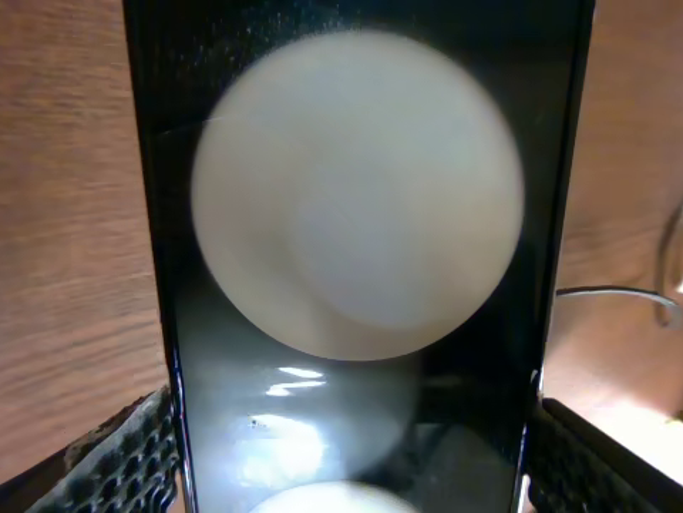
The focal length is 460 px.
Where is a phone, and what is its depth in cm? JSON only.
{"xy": [362, 214], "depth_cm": 7.7}
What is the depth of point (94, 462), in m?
0.065
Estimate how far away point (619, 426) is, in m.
0.570
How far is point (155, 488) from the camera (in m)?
0.083
